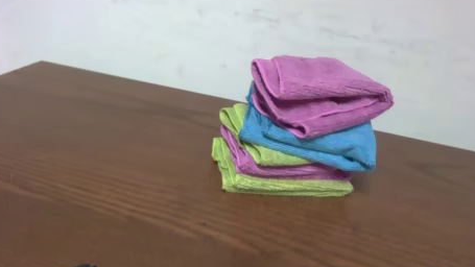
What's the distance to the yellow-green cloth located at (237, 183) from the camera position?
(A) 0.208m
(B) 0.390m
B
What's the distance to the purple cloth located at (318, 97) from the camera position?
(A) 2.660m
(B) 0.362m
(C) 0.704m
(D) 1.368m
B
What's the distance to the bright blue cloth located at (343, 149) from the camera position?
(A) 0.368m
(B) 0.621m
A
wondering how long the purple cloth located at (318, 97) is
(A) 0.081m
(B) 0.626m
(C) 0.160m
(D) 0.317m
C
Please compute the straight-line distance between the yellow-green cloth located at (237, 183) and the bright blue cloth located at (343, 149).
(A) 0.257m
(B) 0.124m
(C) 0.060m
B
